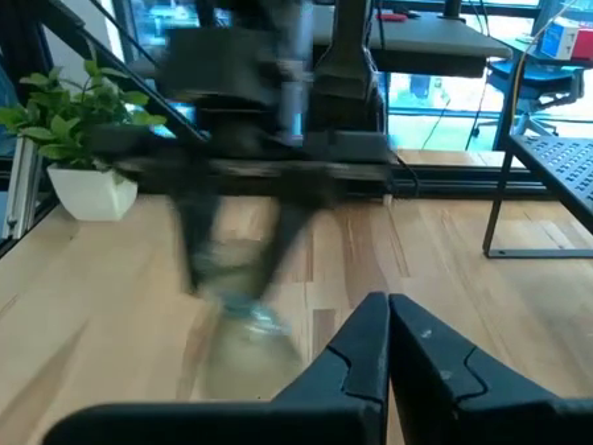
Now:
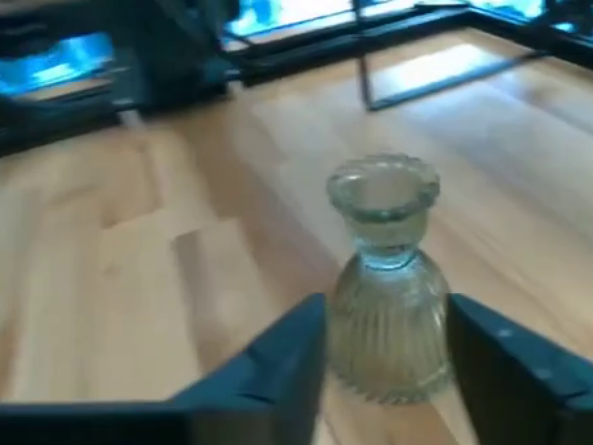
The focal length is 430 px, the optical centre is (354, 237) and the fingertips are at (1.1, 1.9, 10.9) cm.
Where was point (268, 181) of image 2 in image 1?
[393, 290]
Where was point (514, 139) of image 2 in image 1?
out of view
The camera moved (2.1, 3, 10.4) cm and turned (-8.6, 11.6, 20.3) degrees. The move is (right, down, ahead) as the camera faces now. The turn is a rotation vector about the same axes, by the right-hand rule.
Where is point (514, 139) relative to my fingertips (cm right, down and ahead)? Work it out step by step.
Same point in image 1: out of view, so can't triangulate
Depth ≈ 33.0 cm
Right of the camera = (x − centre x) × depth / focal length = (514 − 354) × 33.0 / 430 = 12.3 cm
Down from the camera = (y − centre y) × depth / focal length = (139 − 237) × 33.0 / 430 = -7.5 cm
From the fingertips = (right, down, depth) − fingertips = (12.3, -7.5, 33.0) − (1.1, 1.9, 10.9) = (11.2, -9.4, 22.1) cm
Is that point where the fingertips would close? no
